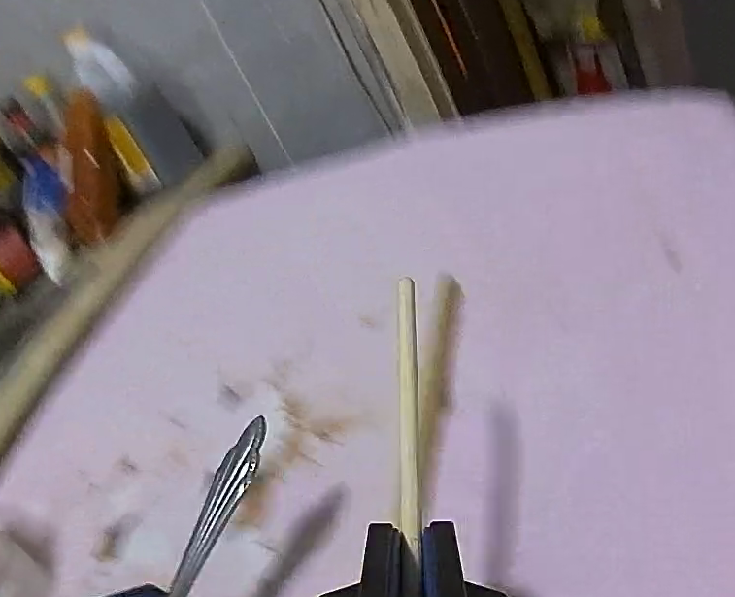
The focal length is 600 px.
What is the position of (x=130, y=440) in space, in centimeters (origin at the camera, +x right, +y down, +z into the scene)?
(-12.9, 7.3, 29.9)

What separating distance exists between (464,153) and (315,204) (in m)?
0.112

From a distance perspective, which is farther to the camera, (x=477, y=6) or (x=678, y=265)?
(x=477, y=6)

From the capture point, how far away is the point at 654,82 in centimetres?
121.2

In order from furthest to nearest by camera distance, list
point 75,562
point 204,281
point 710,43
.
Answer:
point 710,43 > point 204,281 > point 75,562

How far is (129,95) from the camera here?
2.173ft

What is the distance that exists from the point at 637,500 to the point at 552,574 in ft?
0.106

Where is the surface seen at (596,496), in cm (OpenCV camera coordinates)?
(6.6, 5.6, 15.6)

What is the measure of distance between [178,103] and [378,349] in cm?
62.4

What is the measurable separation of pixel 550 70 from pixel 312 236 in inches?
60.05

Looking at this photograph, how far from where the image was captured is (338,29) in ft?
2.129

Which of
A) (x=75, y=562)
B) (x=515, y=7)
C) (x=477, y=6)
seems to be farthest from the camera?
(x=515, y=7)

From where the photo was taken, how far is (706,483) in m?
0.141

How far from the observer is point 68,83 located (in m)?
0.766

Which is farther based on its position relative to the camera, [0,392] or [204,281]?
[0,392]

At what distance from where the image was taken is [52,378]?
0.458 meters

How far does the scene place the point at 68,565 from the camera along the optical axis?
23.9 centimetres

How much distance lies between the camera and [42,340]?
0.533 meters

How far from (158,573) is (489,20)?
4.543 ft

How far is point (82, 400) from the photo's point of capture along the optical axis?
374 millimetres

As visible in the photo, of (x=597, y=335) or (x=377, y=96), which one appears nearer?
(x=597, y=335)

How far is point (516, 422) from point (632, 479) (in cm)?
4.8

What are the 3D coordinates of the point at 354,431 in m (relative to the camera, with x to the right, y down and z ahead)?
(-0.005, 0.052, 0.230)
